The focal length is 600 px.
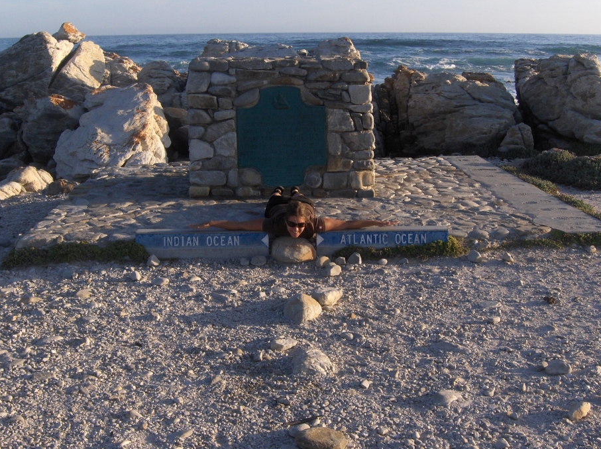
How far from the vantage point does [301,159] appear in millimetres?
6879

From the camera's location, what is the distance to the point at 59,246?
535 cm

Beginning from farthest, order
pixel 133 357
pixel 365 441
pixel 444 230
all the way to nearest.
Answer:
pixel 444 230, pixel 133 357, pixel 365 441

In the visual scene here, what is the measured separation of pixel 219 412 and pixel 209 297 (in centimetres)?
149

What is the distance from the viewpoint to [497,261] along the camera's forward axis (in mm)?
5381

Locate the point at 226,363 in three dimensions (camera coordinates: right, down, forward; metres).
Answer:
(-0.47, 0.89, 3.82)

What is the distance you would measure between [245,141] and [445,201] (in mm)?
2394

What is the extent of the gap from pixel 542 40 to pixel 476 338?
2523 inches

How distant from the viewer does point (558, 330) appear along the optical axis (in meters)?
4.20

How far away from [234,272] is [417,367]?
2.00 m

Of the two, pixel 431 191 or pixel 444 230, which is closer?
pixel 444 230

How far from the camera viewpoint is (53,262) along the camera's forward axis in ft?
17.3

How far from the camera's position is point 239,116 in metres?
6.69

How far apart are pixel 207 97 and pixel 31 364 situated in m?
3.68

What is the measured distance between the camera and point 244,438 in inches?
123

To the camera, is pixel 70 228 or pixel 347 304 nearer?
pixel 347 304

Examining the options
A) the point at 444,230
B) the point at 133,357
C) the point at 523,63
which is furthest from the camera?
the point at 523,63

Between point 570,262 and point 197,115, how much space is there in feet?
13.4

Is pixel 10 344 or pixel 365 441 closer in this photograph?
pixel 365 441

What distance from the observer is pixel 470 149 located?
1094 centimetres

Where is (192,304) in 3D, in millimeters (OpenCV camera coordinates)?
(-833, 616, 4605)

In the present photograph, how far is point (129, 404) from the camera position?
339cm

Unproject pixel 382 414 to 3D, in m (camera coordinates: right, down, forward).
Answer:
(0.45, 1.04, 3.30)
